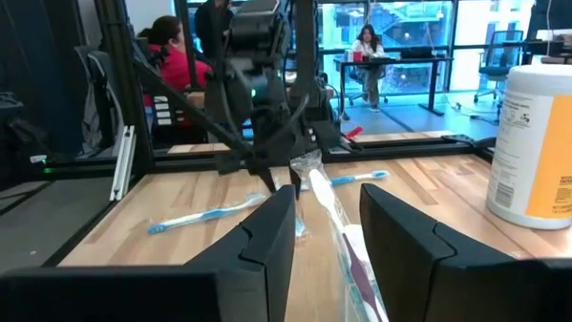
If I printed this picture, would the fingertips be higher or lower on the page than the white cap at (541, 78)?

Lower.

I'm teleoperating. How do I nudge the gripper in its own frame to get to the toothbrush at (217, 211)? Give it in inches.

left by 5.8, down by 8.3, forward by 12.9

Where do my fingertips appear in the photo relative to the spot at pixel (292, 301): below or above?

Above.

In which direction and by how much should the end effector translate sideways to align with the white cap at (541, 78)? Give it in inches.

right by 10.9

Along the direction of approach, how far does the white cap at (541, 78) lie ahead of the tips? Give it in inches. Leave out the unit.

11.1

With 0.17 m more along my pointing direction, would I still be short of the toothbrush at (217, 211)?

Yes.

